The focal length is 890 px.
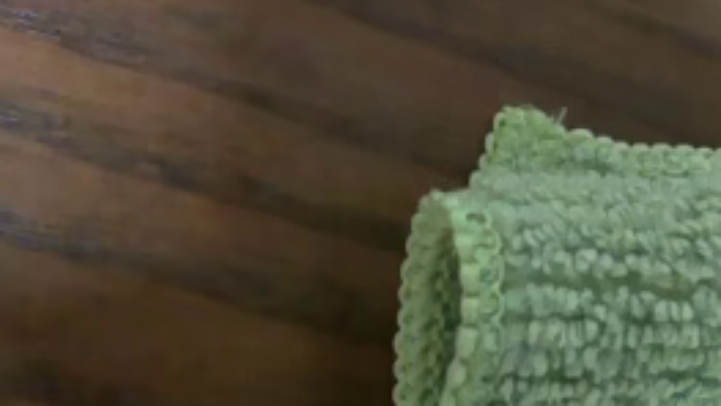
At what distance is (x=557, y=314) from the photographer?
0.266 feet

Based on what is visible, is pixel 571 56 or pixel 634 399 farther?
pixel 571 56

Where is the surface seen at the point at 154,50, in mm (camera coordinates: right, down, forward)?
(-20, -15, 93)

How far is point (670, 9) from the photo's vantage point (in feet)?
0.36

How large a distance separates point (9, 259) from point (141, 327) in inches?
0.55

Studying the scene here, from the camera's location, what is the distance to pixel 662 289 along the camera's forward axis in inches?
3.34

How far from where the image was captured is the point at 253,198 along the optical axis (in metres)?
0.10

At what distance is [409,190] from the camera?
0.328 ft

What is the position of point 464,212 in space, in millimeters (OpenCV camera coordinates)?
(10, 1, 84)

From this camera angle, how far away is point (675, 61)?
0.361 feet

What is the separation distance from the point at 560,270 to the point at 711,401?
2.4 centimetres

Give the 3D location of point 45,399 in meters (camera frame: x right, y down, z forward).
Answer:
(-0.031, 0.020, 0.089)

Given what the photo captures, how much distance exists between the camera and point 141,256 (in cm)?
9.2

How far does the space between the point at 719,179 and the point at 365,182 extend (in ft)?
0.13

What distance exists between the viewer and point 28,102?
0.292ft

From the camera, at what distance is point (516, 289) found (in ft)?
0.26

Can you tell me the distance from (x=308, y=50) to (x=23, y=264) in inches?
1.42

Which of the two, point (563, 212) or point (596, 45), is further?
point (596, 45)
